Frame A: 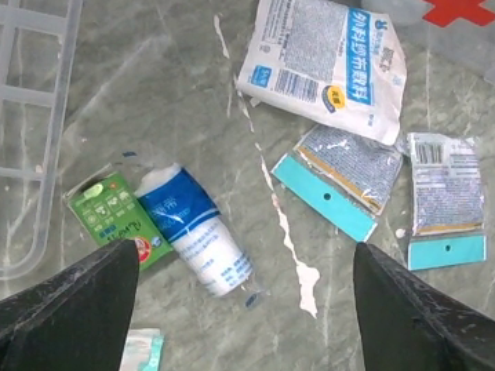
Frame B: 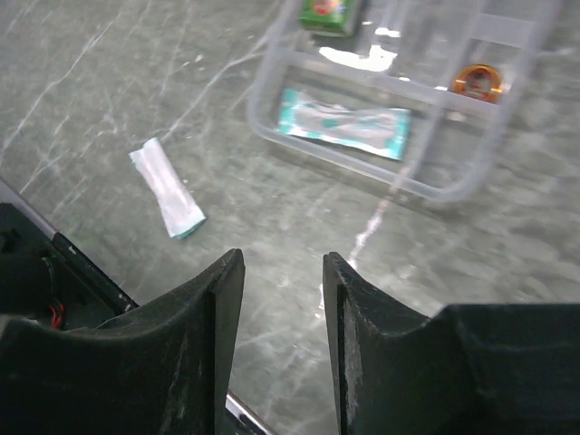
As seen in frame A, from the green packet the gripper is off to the right.
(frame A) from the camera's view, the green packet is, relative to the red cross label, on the left.
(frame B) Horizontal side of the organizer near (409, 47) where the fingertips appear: left
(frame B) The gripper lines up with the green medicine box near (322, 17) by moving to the right.
